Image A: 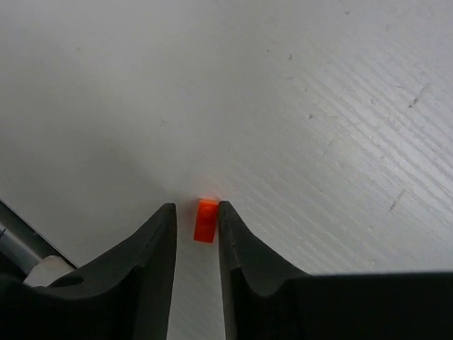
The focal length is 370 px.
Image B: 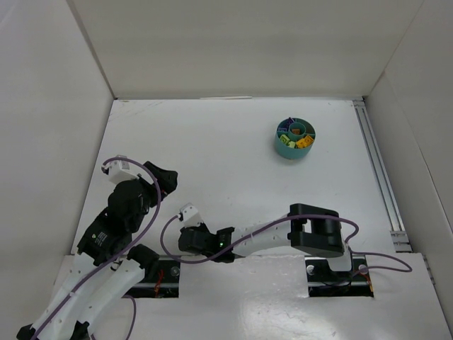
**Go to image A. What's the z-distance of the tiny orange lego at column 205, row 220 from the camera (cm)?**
~11.8 centimeters

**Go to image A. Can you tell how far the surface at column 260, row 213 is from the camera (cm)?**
~15.4 centimeters

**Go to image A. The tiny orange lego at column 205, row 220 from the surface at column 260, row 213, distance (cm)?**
~4.1 centimeters

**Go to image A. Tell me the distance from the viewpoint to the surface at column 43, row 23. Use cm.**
~15.1 centimeters

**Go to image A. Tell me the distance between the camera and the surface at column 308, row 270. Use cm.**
~15.5 centimeters

